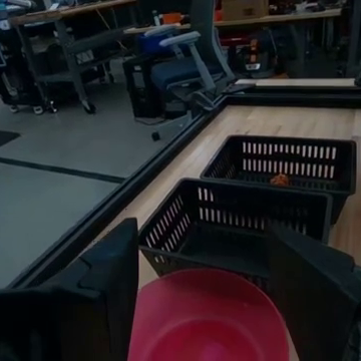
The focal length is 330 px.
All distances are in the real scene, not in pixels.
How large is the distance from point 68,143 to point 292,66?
1.974 metres

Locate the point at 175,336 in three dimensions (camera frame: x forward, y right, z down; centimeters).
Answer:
(24.7, -0.3, 11.9)

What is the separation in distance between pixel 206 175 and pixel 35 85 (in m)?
3.924

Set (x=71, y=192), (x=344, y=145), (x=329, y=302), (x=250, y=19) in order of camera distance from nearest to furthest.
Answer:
(x=329, y=302)
(x=344, y=145)
(x=71, y=192)
(x=250, y=19)

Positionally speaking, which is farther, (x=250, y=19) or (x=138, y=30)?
(x=138, y=30)

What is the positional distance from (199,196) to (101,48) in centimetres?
386.8

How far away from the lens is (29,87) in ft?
12.284

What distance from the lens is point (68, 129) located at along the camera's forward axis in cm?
313.8

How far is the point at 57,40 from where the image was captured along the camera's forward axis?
355.9 cm

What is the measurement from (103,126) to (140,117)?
359 millimetres

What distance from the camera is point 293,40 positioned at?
101.94 inches

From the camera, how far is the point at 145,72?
2838 mm

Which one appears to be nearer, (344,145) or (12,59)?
(344,145)

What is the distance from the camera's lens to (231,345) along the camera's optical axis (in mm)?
235

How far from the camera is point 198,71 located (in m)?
2.168

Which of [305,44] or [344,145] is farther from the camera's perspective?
[305,44]

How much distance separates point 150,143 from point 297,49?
1.379m

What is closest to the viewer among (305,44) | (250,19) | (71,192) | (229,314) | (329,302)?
(329,302)

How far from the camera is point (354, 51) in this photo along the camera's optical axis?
2.236 meters

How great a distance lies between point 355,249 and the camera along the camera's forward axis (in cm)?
29.7

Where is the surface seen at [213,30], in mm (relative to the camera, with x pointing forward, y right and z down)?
(1992, 201, -922)

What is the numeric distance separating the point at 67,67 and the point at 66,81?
17.2 cm

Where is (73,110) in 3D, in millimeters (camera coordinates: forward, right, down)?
(3630, -1179, -770)
